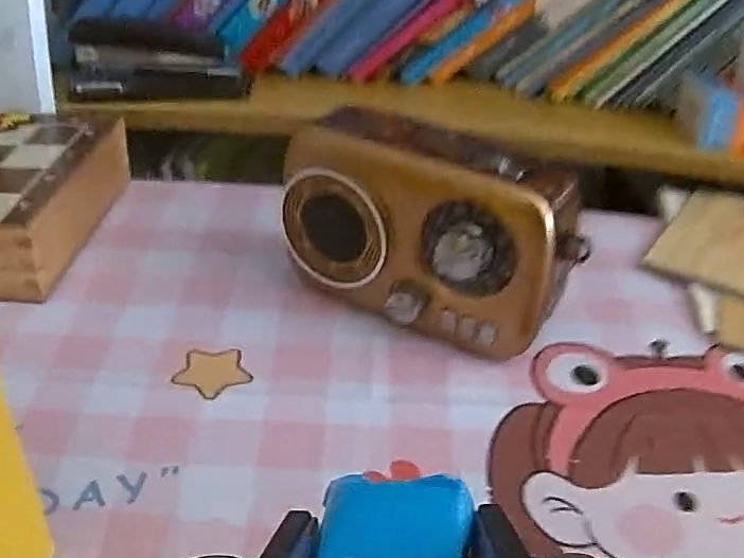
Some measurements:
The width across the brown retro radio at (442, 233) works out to 3.6 inches.
